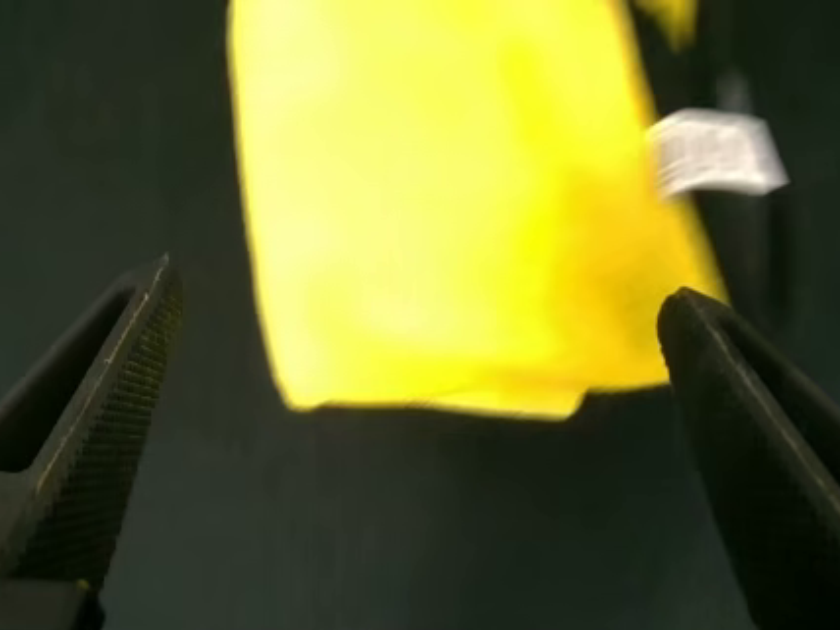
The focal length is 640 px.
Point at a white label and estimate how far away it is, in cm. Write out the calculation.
Pixel: (713, 144)
Edges: (656, 152), (774, 150)
Apparent span = sqrt((774 - 656)^2 + (152 - 150)^2) = 118 px
Real span: about 4.2 cm
Distance = focal length * real span / apparent span = 640 * 4.2 / 118 = 22.8 cm
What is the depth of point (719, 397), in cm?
9.9
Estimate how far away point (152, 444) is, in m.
0.271
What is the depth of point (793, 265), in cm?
23.4
